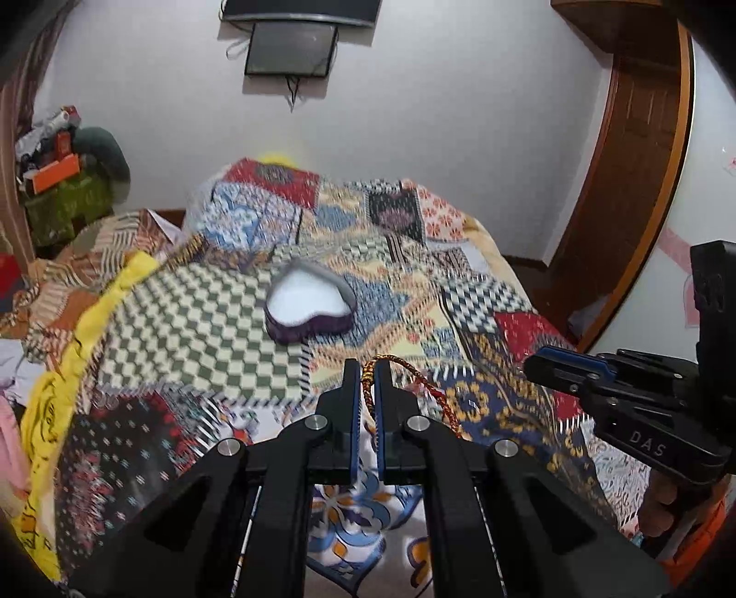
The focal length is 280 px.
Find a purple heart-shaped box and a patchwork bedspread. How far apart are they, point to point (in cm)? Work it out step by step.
Purple heart-shaped box: at (307, 300), depth ≈ 30.9 cm
Patchwork bedspread: at (187, 370), depth ≈ 21.8 cm
Difference across the image ≈ 12.0 cm
Depth difference = 30.9 − 21.8 = 9.1 cm
Distance = √(difference across the image² + depth difference²) = √(12.0² + 9.1²) = 15.1 cm
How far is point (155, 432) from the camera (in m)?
0.16
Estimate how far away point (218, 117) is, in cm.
105.4
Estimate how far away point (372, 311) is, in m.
0.34
